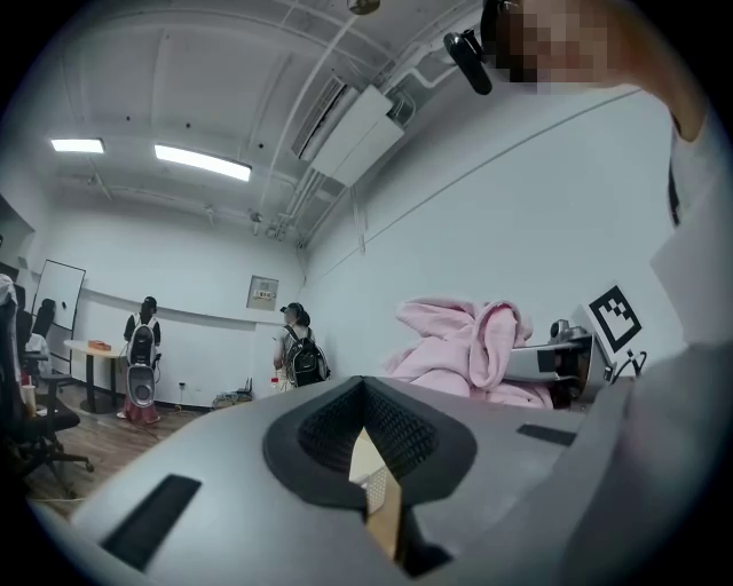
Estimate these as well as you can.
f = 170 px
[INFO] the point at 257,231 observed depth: 9 ft.
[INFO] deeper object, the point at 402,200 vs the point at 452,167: The point at 402,200.
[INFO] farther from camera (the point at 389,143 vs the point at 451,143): The point at 389,143.
